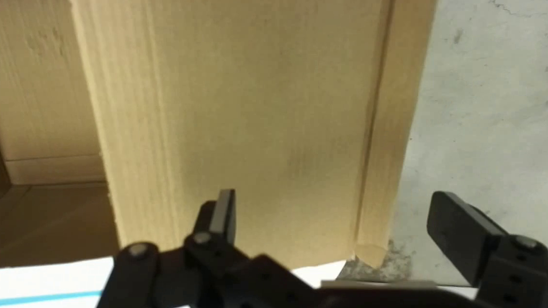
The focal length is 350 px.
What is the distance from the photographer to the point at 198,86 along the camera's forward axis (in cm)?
17.0

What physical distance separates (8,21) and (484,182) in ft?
4.51

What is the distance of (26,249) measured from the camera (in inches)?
9.48

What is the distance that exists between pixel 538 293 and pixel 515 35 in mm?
1243

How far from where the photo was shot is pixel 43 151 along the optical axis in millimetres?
316

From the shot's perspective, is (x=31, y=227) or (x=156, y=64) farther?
(x=31, y=227)

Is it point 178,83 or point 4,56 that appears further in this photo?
point 4,56

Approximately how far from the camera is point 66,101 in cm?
30.4

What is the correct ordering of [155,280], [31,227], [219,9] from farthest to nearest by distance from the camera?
[31,227]
[219,9]
[155,280]

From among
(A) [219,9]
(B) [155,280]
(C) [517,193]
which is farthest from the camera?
(C) [517,193]

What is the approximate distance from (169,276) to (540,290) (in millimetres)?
99

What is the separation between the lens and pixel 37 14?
27.5cm

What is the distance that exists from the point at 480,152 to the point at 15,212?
4.253ft

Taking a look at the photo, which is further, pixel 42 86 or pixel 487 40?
pixel 487 40

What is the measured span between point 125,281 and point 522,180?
1.50 meters

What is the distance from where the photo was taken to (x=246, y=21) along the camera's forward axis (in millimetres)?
164

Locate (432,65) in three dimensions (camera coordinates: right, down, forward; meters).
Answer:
(0.475, -0.266, 1.089)

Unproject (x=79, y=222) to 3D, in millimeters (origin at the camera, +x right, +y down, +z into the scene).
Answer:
(-152, 53, 271)

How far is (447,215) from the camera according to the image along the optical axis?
14.8 centimetres

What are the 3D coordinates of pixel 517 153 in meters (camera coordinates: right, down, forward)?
(0.826, -0.002, 1.232)

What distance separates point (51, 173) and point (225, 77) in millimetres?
245

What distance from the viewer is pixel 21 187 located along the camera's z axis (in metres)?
0.32

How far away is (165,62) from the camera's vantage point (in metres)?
0.16
